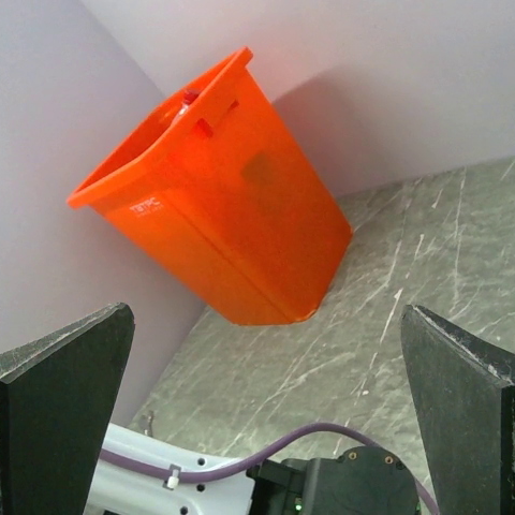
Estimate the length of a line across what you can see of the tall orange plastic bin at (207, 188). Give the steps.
Actual span: about 47.7 cm
Edge pixels: (148, 116), (324, 292)
Span in the image = sqrt((324 - 148)^2 + (292 - 116)^2) = 249 px
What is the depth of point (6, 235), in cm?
81.1
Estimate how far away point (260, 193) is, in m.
0.72
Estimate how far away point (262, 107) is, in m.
0.74
